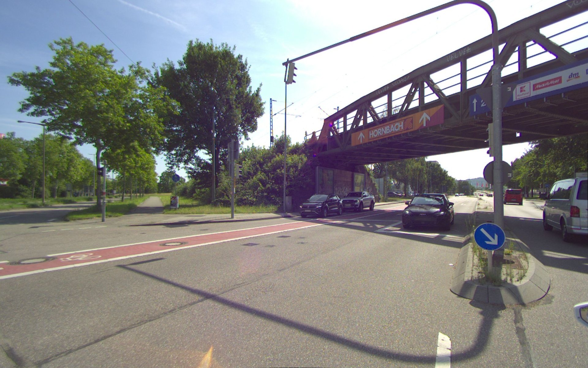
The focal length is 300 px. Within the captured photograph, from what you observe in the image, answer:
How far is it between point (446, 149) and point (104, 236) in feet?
88.8

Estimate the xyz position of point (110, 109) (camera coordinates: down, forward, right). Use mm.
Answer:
(-4953, 20380, -12566)

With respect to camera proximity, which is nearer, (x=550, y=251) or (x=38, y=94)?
(x=550, y=251)

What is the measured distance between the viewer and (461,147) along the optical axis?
87.5 feet

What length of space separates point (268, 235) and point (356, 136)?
1605cm

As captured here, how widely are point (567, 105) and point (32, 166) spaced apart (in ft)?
246

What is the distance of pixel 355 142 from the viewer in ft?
82.3

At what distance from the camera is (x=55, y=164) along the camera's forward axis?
2410 inches

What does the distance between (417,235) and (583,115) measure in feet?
44.7

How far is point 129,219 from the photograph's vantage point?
16.6 metres

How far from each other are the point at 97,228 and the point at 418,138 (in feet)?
68.4

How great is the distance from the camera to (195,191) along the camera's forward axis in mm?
44672

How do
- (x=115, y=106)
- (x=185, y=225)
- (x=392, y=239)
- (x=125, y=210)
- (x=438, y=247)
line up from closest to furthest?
(x=438, y=247) < (x=392, y=239) < (x=185, y=225) < (x=115, y=106) < (x=125, y=210)

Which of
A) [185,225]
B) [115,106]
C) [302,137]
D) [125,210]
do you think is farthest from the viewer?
[302,137]

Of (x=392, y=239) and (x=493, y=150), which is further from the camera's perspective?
(x=392, y=239)

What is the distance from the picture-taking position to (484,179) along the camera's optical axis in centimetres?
738

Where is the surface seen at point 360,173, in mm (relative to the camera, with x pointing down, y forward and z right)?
(-1666, 40278, 8540)

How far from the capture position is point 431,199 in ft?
44.3

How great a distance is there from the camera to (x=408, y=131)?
19456mm

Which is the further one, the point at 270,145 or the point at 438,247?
the point at 270,145

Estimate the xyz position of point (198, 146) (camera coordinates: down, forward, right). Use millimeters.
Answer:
(-3735, 29433, -9490)

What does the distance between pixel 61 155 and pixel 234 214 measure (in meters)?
62.3

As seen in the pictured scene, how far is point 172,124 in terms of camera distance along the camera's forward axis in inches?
1228
